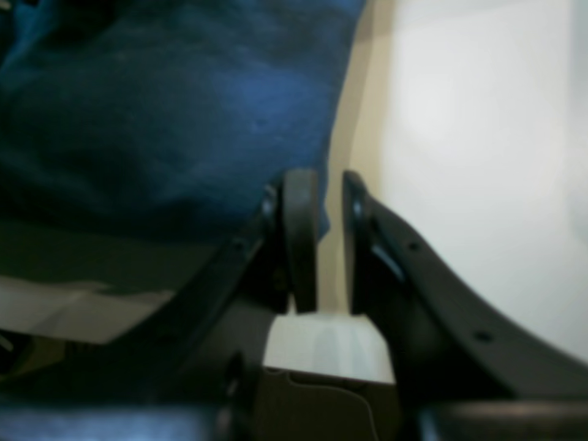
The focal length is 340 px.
Q: What's the z-distance of the point at (569,315) from the camera? Round it. Say it as you would aloud.
A: eighteen centimetres
Q: What's the z-distance of the point at (529,47) from the camera? Round it. Say it as you would aloud.
A: twenty-one centimetres
Q: What's the z-distance of the point at (517,74) from the camera? Round it. Say it as you would aloud.
A: twenty-one centimetres
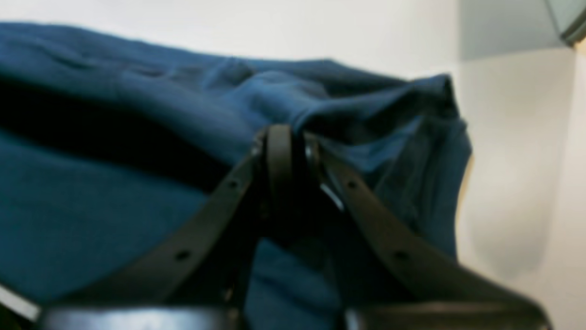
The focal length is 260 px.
Q: What's the z-distance of the point at (112,246) from the camera? Round it. Say it as you would aloud.
A: fifteen centimetres
Q: What's the z-distance of the point at (554,98) from the camera? Round it. Say it as you would aloud.
A: twenty-four centimetres
Q: What's the z-distance of the point at (46,239) from the camera? Round it. Say it as you would aloud.
A: fifteen centimetres
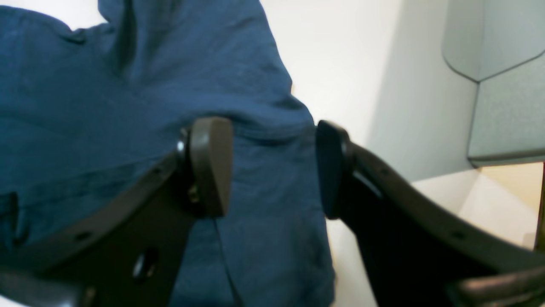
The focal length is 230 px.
Q: What's the z-distance of the point at (183,172) from the camera? Round it. Say it as you would aloud.
A: eight centimetres
Q: What's the z-distance of the point at (99,142) from the camera? Round it. Say it as you would aloud.
A: nineteen centimetres
Q: What's the z-distance of the point at (484,115) from the camera? Round it. Say it as you would aloud.
A: twenty-six centimetres
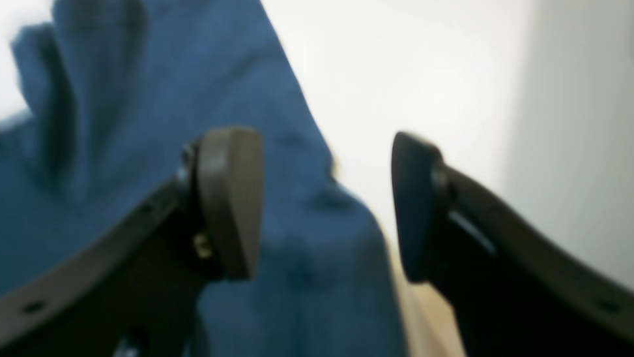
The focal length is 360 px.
Q: What's the z-distance of the point at (268,111) from the camera? Round it. Say it as you would aloud.
A: twenty-one centimetres
Q: What's the z-distance of the point at (562,209) from the camera? Round it. Say it as you would aloud.
A: twenty centimetres
Q: What's the z-distance of the point at (488,235) from the camera? Round it. Say it as you would aloud.
A: seven centimetres
